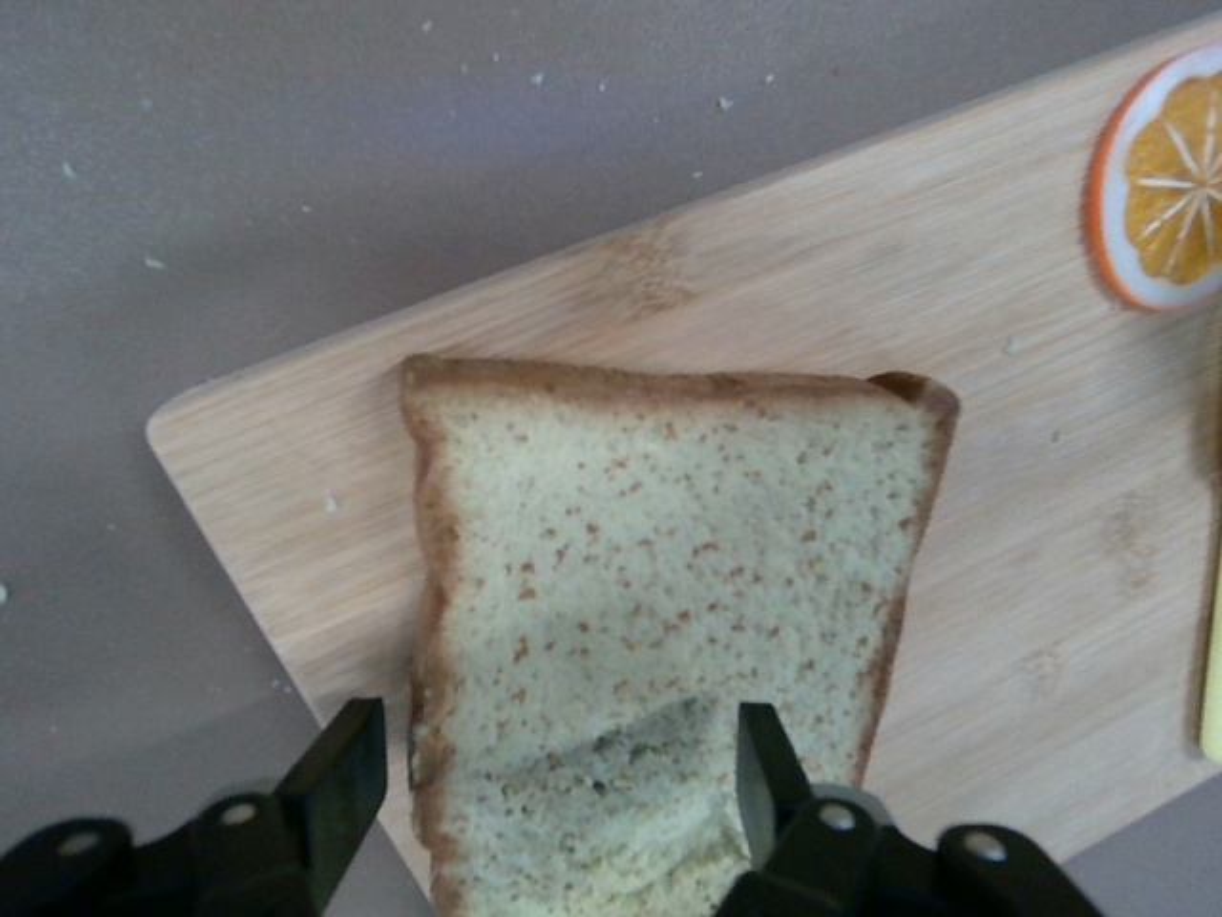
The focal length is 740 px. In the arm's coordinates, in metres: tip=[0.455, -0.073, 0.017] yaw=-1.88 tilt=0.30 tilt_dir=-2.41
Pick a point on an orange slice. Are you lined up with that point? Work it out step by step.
Orange slice: pixel (1169, 178)
Going straight down, the gripper lands at: (566, 730)
Gap right in the picture ≈ 0.146 m
Gap up in the picture ≈ 0.118 m
Picture right, in the arm's axes = (cos(yaw), sin(yaw)) = (cos(-1.88), sin(-1.88)) = (-0.304, -0.953)
Picture up, in the arm's axes = (-sin(yaw), cos(yaw)) = (0.953, -0.304)
Move = gap right × picture right + gap up × picture up = 0.146 × (-0.304, -0.953) + 0.118 × (0.953, -0.304) = (0.068, -0.175) m
Goal = tip + move = (0.455, -0.073) + (0.068, -0.175) = (0.523, -0.248) m
Length of the move = √(0.068² + (-0.175)²) = 0.188 m
Lined up (within 0.02 m)? 0.188 ≥ 0.02, so no
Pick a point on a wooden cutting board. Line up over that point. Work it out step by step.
Wooden cutting board: pixel (800, 287)
Going straight down, the gripper lands at: (566, 730)
Gap right in the picture ≈ 0.056 m
Gap up in the picture ≈ 0.094 m
Picture right, in the arm's axes = (cos(yaw), sin(yaw)) = (cos(-1.88), sin(-1.88)) = (-0.304, -0.953)
Picture up, in the arm's axes = (-sin(yaw), cos(yaw)) = (0.953, -0.304)
Move = gap right × picture right + gap up × picture up = 0.056 × (-0.304, -0.953) + 0.094 × (0.953, -0.304) = (0.073, -0.082) m
Goal = tip + move = (0.455, -0.073) + (0.073, -0.082) = (0.528, -0.155) m
Length of the move = √(0.073² + (-0.082)²) = 0.110 m
Lined up before the move (within 0.02 m)? 0.110 ≥ 0.02, so no
